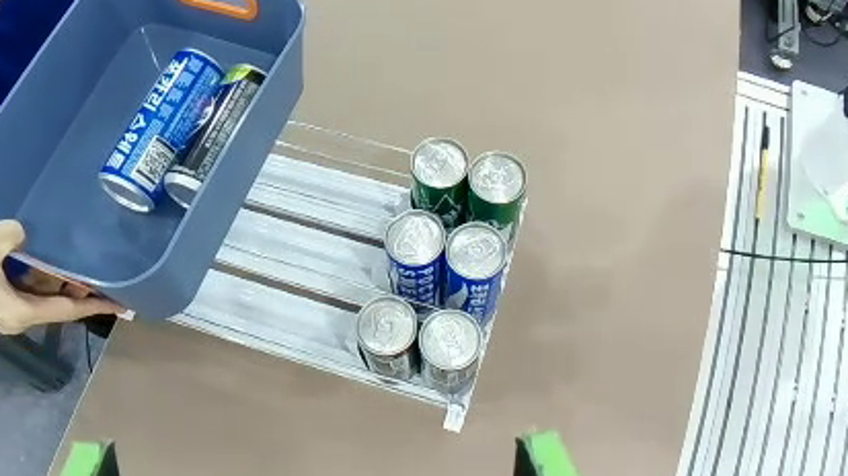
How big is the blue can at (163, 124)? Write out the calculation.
Physical size ≈ 13.6 cm
Edge pixels: (121, 203), (202, 53)
Size in pixels = √((202 - 121)² + (203 - 53)²) = 170 px
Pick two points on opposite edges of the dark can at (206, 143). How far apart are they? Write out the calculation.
Physical size ≈ 12.6 cm
Edge pixels: (173, 200), (252, 65)
Size in pixels = √((252 - 173)² + (200 - 65)²) = 156 px
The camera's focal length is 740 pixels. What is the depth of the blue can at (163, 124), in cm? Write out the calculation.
Depth = focal length × physical size / size in pixels = 740 × 13.6 / 170 = 59.2 cm
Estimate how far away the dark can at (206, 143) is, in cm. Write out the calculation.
Depth = focal length × physical size / size in pixels = 740 × 12.6 / 156 = 59.8 cm
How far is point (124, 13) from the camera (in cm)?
63.8
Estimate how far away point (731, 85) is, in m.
0.799
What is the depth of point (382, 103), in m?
0.846
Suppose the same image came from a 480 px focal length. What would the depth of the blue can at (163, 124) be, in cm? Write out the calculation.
Depth = focal length × physical size / size in pixels = 480 × 13.6 / 170 = 38.4 cm
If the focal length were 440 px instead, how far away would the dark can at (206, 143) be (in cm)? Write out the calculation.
Depth = focal length × physical size / size in pixels = 440 × 12.6 / 156 = 35.5 cm
